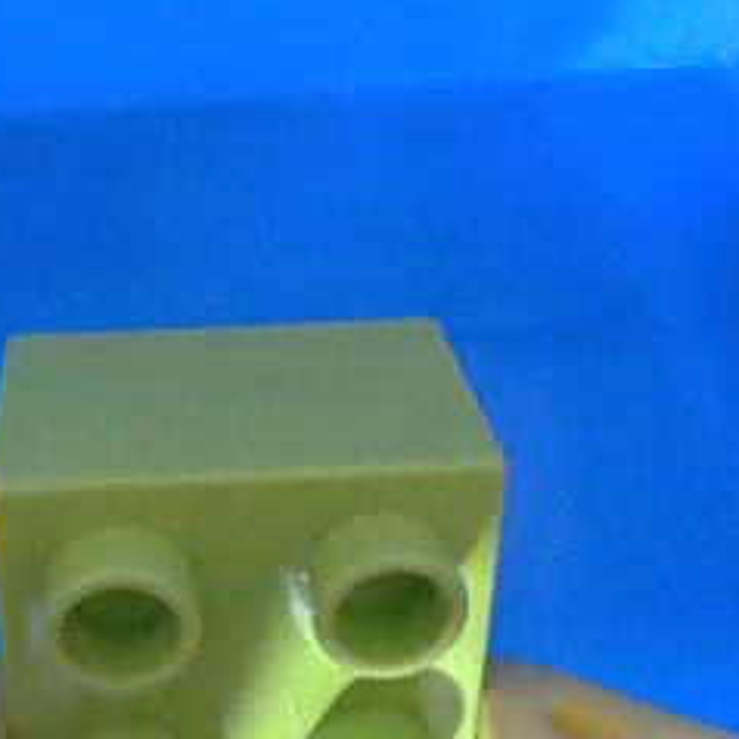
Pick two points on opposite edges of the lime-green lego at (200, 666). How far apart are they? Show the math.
Real size: about 3.0 cm
Opposite edges: (4, 666), (482, 666)
Size in pixels = 482 - 4 = 478 px
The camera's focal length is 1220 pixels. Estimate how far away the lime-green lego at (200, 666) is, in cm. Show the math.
Distance = focal length * real size / size in pixels = 1220 * 3.0 / 478 = 7.7 cm
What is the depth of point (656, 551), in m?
0.15
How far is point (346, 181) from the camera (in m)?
0.16
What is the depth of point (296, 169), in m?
0.16
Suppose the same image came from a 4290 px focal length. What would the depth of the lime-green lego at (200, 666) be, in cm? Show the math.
Distance = focal length * real size / size in pixels = 4290 * 3.0 / 478 = 26.9 cm
